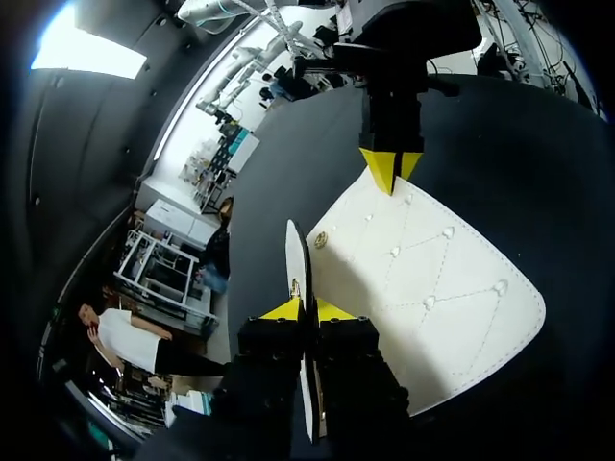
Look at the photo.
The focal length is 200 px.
Query: Out of the round metal fitting located at (320,240) and the bag located at (423,288), which one is the farther away?
[a] the bag
[b] the round metal fitting
Result: [b] the round metal fitting
Query: Camera distance of point (185,305)?
[a] 2.61 metres
[b] 3.70 metres
Result: [a] 2.61 metres
Query: What is the depth value of point (154,217)?
[a] 3.65 metres
[b] 2.15 metres
[c] 6.21 metres
[d] 1.26 metres
Result: [a] 3.65 metres
Query: Between point (207,200) and the round metal fitting located at (320,240), how far is it?
[a] 5.50 metres
[b] 3.31 metres
Result: [a] 5.50 metres
Query: nearer the camera? point (166,322) or point (185,189)
[a] point (166,322)
[b] point (185,189)
Result: [a] point (166,322)
Query: farther from camera: point (148,128) or point (156,277)?
[a] point (148,128)
[b] point (156,277)
Result: [a] point (148,128)
Query: How much distance separates the camera from point (207,200)?
[a] 4.95 metres
[b] 9.25 metres
[c] 17.28 metres
[d] 2.65 metres
Result: [a] 4.95 metres
Query: Find the real distance, not the image one, between the bag located at (423,288) and point (154,217).
[a] 5.01 metres
[b] 8.11 metres
Result: [a] 5.01 metres
